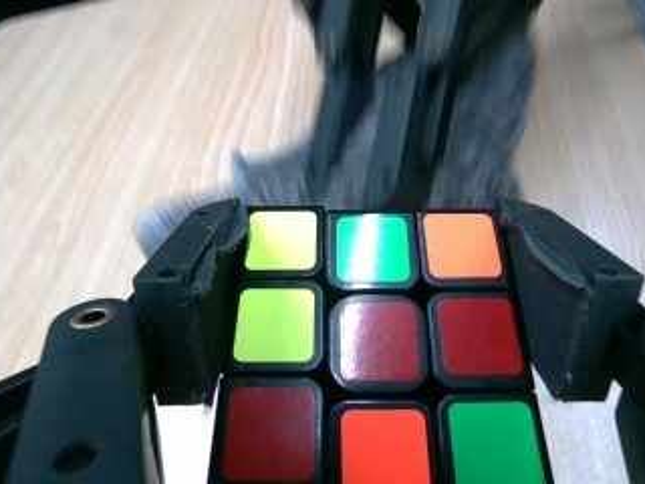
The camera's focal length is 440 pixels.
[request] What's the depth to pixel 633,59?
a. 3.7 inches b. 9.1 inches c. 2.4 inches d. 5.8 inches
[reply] b
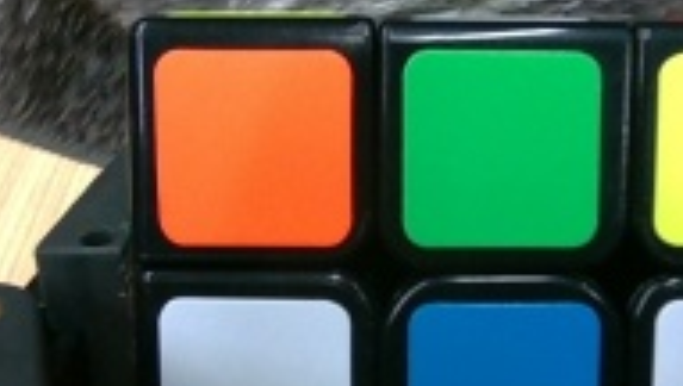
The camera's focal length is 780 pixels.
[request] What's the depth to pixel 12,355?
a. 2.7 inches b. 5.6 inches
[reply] a
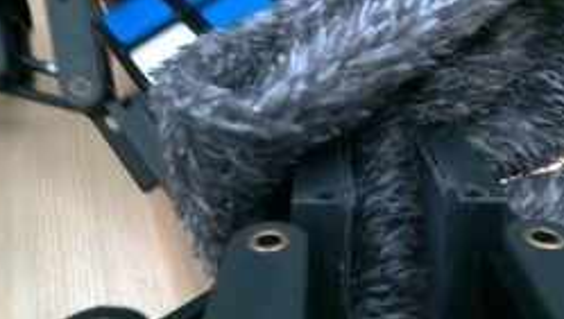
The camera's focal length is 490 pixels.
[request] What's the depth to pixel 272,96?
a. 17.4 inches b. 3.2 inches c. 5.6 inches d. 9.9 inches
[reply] b
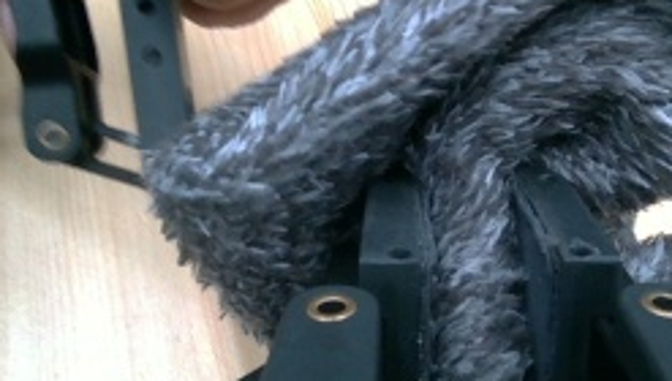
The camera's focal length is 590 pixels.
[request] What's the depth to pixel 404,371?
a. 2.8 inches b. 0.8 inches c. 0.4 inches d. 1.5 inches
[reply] a
